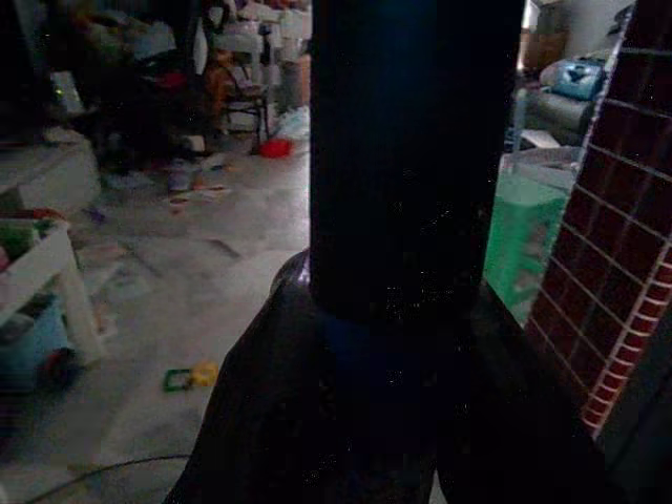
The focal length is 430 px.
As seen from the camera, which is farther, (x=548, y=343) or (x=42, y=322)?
(x=42, y=322)

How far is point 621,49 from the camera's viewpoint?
1.577ft

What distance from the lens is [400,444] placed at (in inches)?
2.66

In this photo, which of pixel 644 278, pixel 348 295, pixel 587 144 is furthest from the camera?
pixel 587 144

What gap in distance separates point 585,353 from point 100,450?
0.98 metres

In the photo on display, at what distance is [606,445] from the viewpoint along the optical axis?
52.2cm

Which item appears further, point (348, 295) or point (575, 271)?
point (575, 271)

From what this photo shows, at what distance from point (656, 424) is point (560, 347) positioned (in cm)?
12.6

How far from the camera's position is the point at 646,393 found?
0.48 m

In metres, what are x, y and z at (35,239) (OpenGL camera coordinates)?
(-0.664, 0.014, -0.950)

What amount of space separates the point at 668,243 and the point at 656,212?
3.3 centimetres

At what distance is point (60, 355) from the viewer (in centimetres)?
109.7

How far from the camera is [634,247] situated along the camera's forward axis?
1.458ft

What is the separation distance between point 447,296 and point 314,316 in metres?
0.02

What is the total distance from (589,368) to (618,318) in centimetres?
7.5

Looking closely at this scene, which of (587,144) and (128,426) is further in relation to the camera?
(128,426)

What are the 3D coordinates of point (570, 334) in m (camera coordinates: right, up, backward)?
(0.297, -0.110, -0.531)

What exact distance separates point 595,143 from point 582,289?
0.18 m

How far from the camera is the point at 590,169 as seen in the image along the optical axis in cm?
51.7

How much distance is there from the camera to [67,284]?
106.2 cm

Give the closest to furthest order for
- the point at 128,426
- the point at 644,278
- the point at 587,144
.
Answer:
the point at 644,278, the point at 587,144, the point at 128,426

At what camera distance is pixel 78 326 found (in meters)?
1.11

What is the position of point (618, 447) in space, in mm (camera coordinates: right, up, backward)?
(349, -246, -520)
